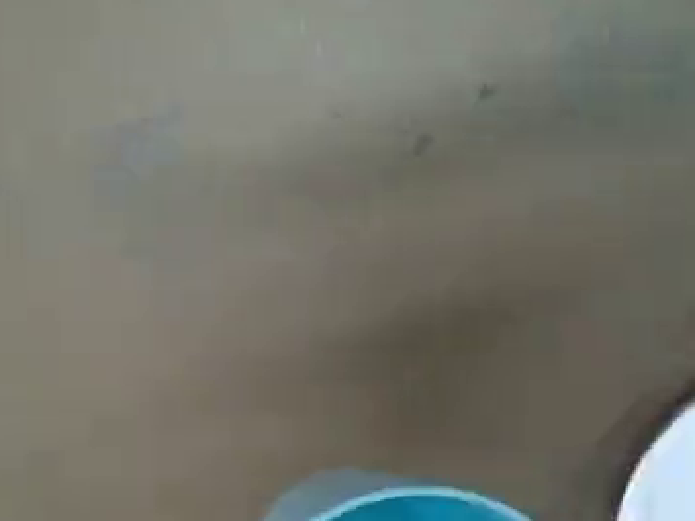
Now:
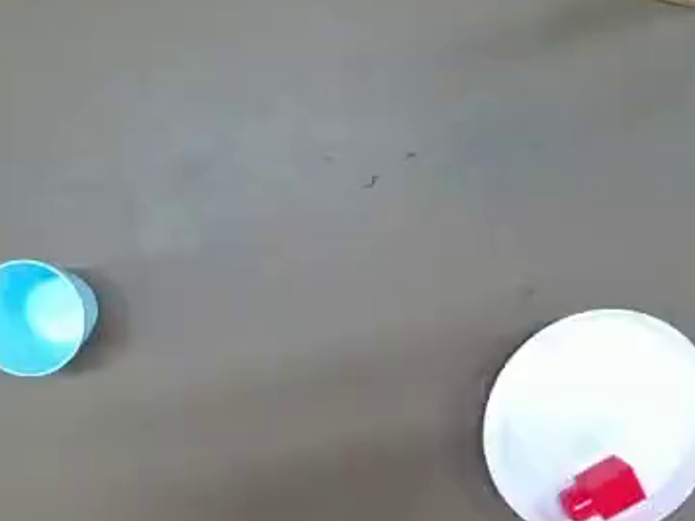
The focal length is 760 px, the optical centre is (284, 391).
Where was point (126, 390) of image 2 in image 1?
[71, 479]
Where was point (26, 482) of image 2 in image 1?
out of view
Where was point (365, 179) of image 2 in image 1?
[402, 140]
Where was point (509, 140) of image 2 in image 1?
[674, 41]
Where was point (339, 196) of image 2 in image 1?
[360, 174]
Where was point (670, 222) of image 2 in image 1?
out of view
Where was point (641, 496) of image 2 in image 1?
out of view
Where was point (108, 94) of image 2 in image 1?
out of view
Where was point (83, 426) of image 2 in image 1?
out of view
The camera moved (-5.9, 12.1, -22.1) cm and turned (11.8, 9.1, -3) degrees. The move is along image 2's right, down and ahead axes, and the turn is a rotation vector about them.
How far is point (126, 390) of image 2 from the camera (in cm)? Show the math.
In image 1: (71, 479)
Lens distortion: small
Corrected for the turn = (71, 479) rotated by (-11.8, -9.1, 3) degrees = (-90, 639)
Parallax in y = 639 − 390 = 249 px
Pixels from centre = 639 − 391 = 248 px
Depth = (focal length × move down − pixels from centre × move ahead) ÷ parallax = (760 × 12.1 − 248 × (-22.1)) ÷ 249 = (9196 − (-5480.8)) ÷ 249 = 14676.8 ÷ 249 = 58.9 cm
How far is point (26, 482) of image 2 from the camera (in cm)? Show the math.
In image 1: out of view, so can't triangulate
Depth by eye ≈ 60.3 cm
